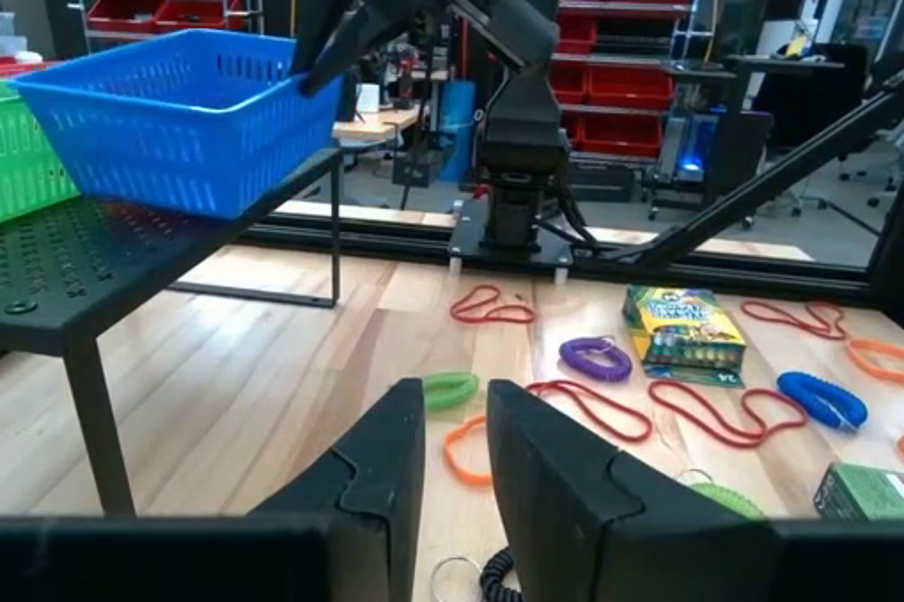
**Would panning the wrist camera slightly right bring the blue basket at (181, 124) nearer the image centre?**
no

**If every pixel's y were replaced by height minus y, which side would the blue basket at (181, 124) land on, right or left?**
left

